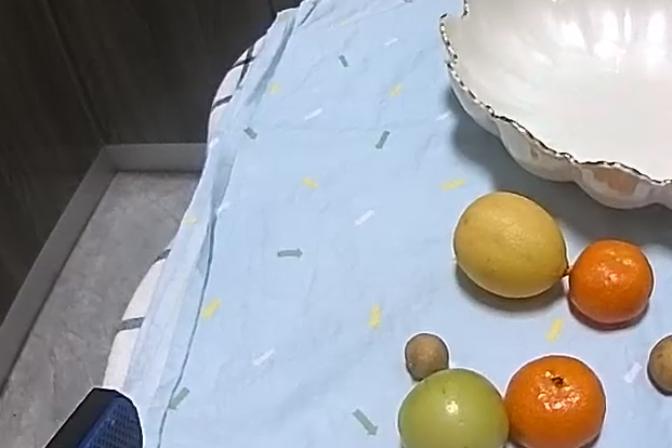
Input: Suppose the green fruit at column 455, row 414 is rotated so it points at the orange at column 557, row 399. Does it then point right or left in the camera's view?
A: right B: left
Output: A
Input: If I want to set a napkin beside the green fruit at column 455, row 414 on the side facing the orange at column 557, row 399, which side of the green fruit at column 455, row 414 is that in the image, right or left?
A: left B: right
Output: B
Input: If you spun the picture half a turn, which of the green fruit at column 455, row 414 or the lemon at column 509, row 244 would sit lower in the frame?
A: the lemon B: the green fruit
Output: A
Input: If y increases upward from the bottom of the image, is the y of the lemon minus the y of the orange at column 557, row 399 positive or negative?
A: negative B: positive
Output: B
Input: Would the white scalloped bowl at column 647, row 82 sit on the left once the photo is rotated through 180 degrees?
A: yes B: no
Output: A
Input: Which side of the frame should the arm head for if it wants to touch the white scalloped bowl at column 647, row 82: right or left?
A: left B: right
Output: B
